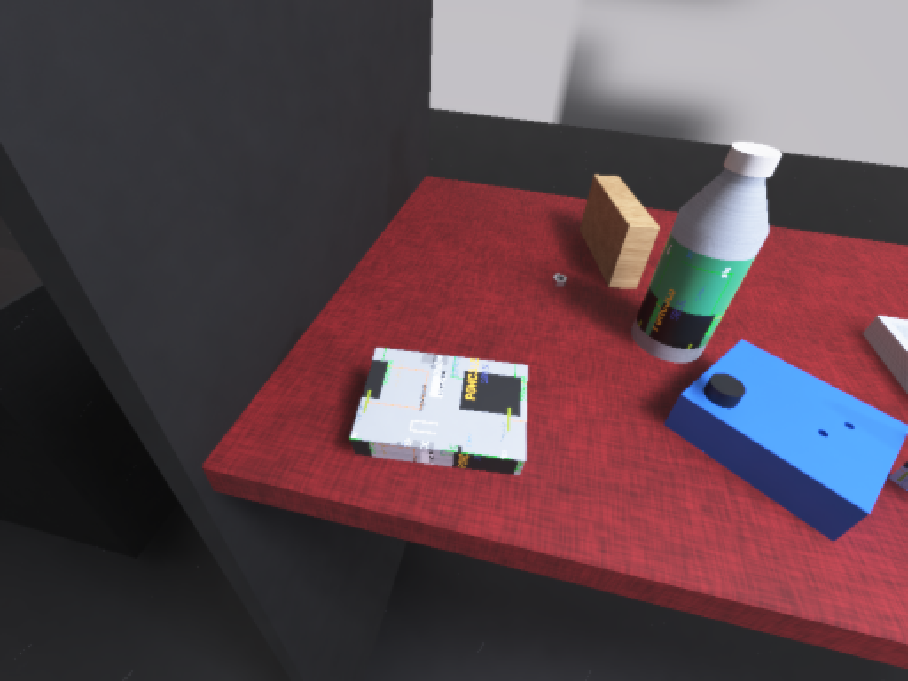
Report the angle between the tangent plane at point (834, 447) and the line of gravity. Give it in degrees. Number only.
90
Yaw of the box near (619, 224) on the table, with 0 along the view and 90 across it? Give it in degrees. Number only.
4
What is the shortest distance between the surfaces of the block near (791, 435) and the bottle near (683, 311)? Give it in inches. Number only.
0.8
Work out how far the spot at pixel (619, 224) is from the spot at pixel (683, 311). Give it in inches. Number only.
5.1
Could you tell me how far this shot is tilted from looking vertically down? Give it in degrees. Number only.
50
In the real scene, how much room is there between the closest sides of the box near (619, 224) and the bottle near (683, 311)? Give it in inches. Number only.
2.0
